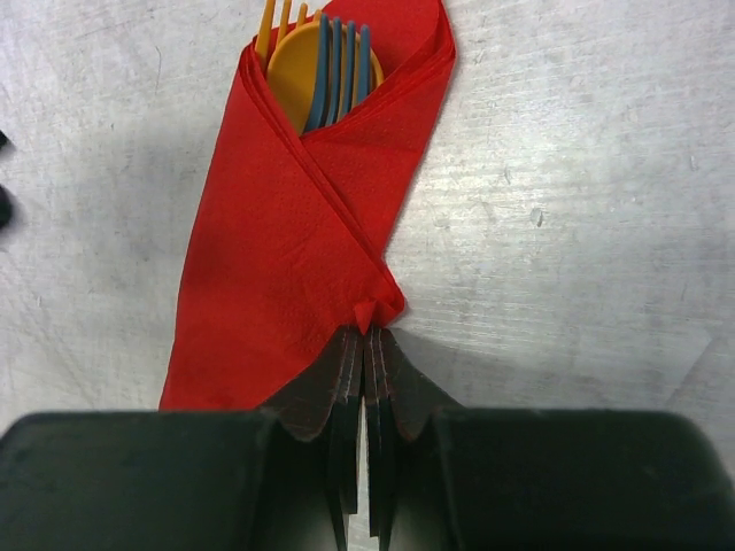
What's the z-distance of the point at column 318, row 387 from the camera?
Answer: Roughly 90 mm.
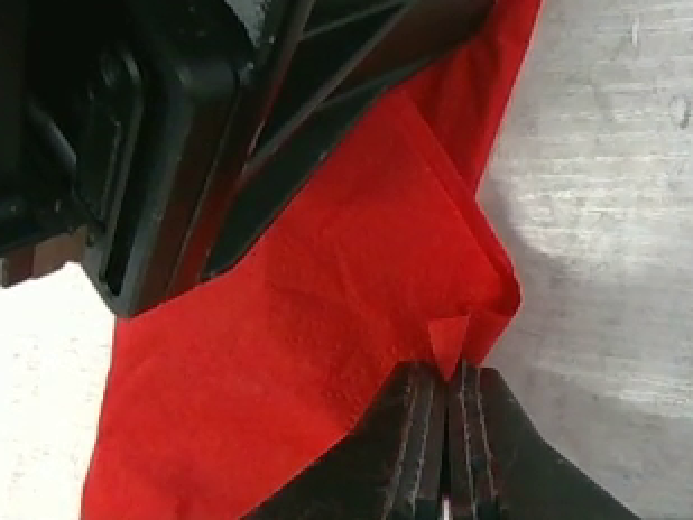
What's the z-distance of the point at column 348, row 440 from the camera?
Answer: Roughly 105 mm.
